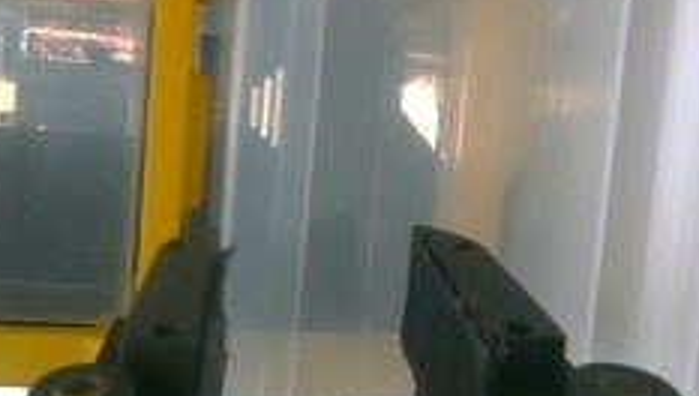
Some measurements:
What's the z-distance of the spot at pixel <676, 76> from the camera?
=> 6.4 in
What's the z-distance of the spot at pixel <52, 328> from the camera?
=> 7.1 in
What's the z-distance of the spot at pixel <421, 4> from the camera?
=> 7.9 in
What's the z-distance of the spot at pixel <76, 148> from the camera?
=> 7.3 in
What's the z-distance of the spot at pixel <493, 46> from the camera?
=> 8.2 in
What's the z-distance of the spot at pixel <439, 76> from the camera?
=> 8.0 in
